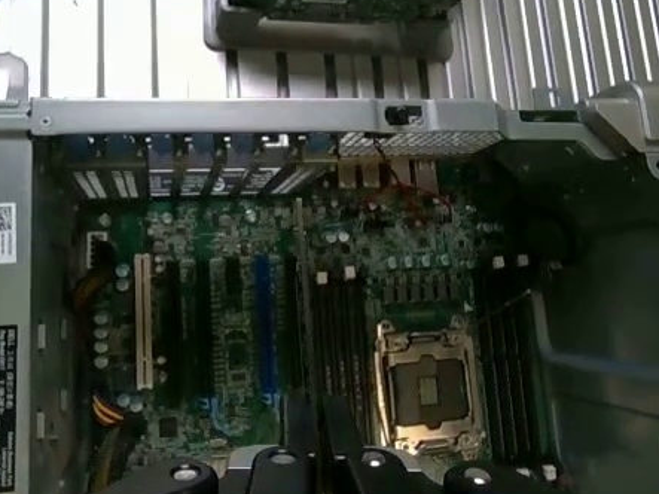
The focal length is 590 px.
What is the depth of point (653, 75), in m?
0.52
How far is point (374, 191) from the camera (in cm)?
43.3
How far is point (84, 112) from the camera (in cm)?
25.5
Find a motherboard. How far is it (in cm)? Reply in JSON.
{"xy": [217, 292], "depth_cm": 40.2}
